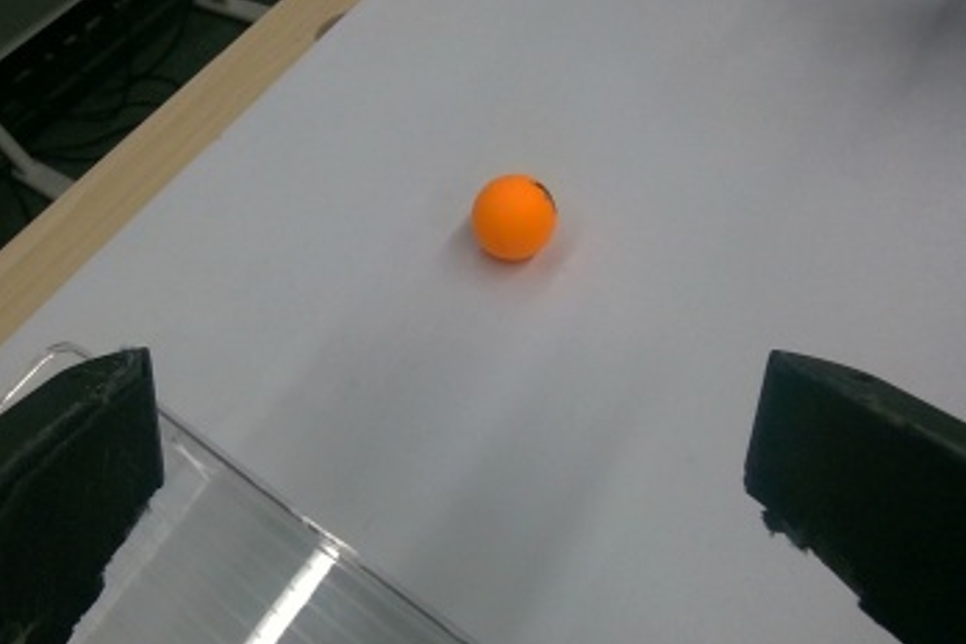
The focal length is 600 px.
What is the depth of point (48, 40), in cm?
174.9
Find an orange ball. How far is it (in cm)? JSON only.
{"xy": [514, 204], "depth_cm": 27.8}
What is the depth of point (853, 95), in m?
0.324
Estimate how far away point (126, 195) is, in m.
0.419
